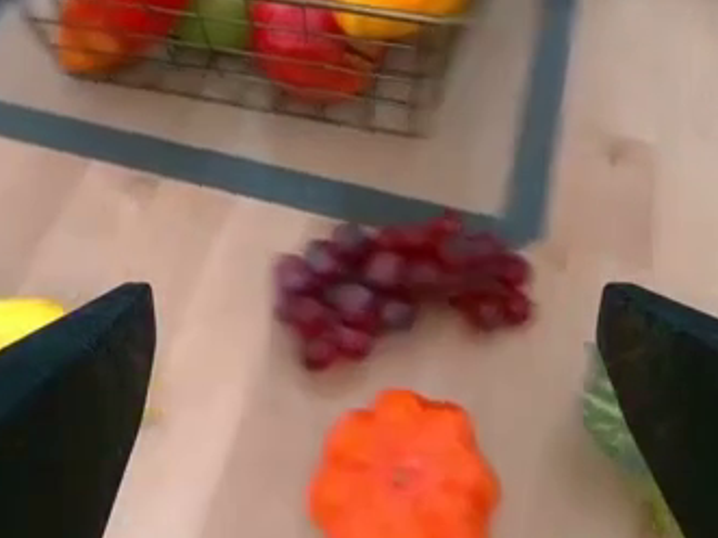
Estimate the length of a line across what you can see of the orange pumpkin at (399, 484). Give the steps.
Real span ≈ 7.3 cm
Endpoints: (311, 484), (497, 484)
Span in pixels = 497 - 311 = 186 px
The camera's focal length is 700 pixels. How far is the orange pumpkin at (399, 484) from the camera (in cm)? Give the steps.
Depth = focal length × real span / span in pixels = 700 × 7.3 / 186 = 27.5 cm
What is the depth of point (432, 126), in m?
0.436
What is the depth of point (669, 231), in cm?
38.9
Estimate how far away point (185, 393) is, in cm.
34.7
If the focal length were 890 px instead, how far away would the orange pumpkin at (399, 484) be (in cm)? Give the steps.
Depth = focal length × real span / span in pixels = 890 × 7.3 / 186 = 34.9 cm
